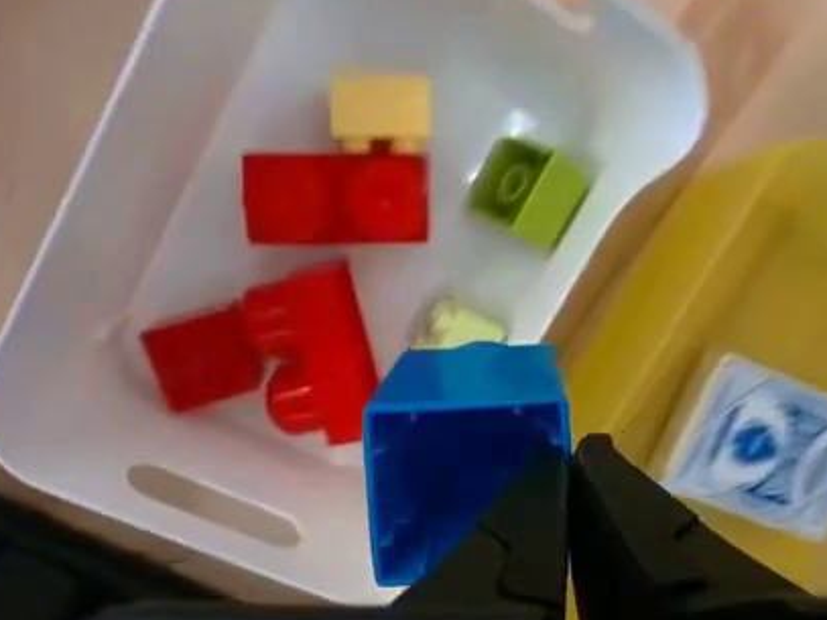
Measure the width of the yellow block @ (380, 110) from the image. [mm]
21 mm.
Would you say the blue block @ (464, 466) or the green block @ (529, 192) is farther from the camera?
The green block.
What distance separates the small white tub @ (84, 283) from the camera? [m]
0.208 m.
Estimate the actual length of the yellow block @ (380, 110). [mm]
32 mm.
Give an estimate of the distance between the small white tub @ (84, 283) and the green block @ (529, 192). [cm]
14.8 cm.
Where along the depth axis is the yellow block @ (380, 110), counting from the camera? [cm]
21.1 cm.
